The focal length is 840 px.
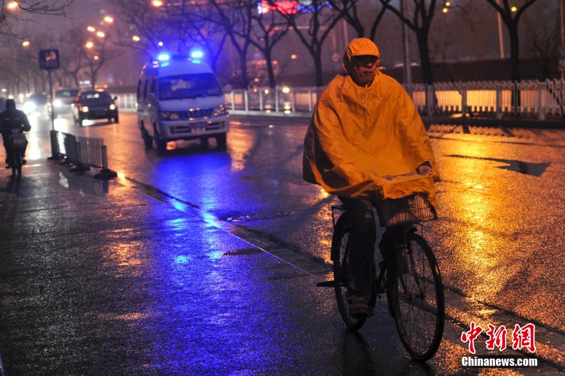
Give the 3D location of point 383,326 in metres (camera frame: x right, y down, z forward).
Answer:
(0.71, 0.97, 5.88)

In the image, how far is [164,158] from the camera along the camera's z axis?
2144cm

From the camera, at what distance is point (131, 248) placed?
9398 millimetres

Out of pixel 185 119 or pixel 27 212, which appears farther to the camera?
pixel 185 119

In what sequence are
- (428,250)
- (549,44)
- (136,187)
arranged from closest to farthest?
1. (428,250)
2. (136,187)
3. (549,44)

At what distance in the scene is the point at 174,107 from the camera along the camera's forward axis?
2277cm

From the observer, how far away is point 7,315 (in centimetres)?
681

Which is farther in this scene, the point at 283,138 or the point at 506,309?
the point at 283,138

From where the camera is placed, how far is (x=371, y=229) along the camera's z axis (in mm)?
5395

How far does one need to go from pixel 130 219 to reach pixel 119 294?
4.33 metres

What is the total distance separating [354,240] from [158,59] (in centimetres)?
1981

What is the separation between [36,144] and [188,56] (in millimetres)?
8714

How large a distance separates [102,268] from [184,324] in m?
2.46

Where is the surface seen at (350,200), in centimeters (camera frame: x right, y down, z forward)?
(44, 8, 542)

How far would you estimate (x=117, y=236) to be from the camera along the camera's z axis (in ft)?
33.5

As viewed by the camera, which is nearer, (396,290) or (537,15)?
(396,290)

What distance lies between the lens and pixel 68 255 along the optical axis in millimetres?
9211

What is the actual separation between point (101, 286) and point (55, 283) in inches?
21.1

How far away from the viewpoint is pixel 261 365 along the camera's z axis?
5.18 m

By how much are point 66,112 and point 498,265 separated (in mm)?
52799

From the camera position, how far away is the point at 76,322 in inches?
253

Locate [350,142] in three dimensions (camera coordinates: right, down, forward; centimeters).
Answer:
(44, -30, 536)

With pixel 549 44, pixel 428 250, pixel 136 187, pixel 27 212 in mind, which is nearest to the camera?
pixel 428 250
